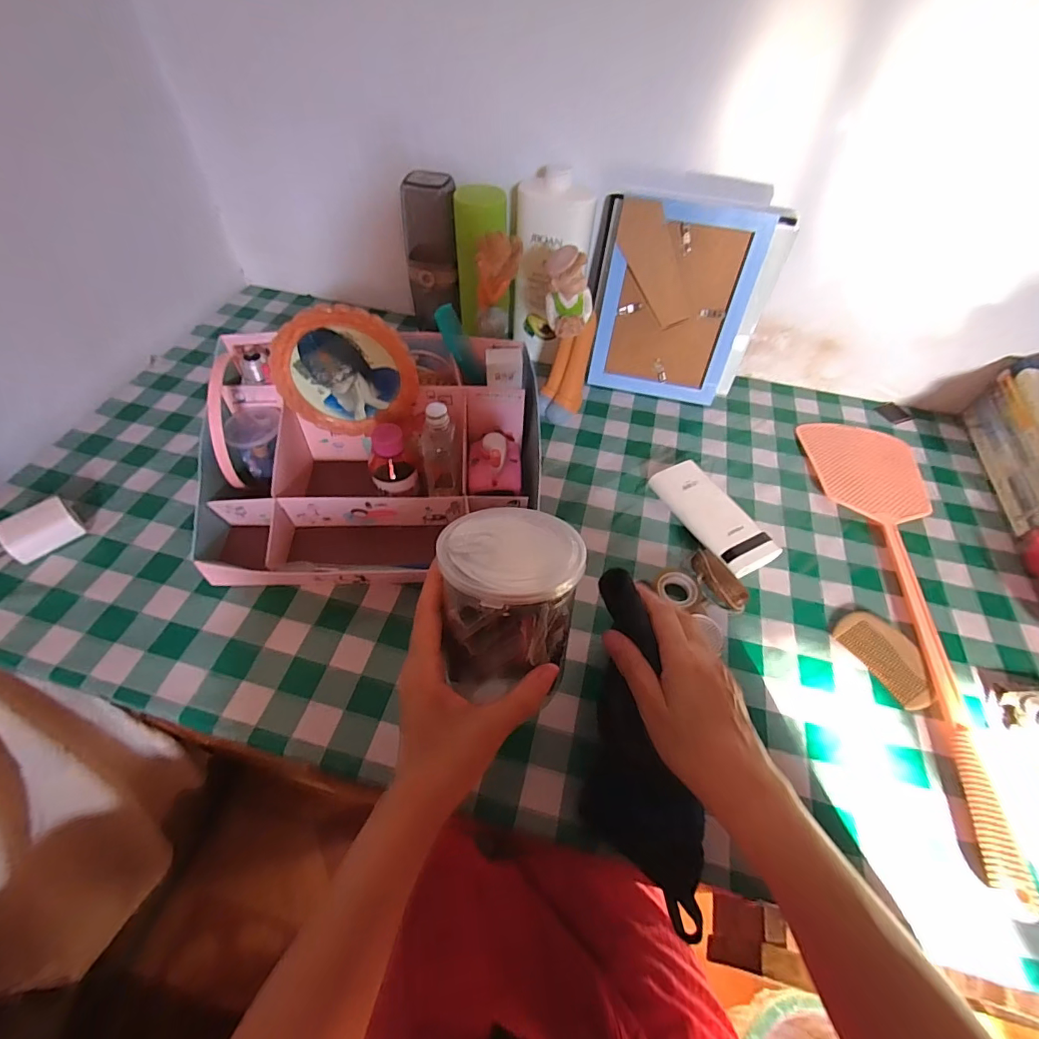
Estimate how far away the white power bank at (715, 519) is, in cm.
51.4
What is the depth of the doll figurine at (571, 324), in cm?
54.6
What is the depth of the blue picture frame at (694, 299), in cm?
59.1
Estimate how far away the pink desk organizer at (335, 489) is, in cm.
47.4
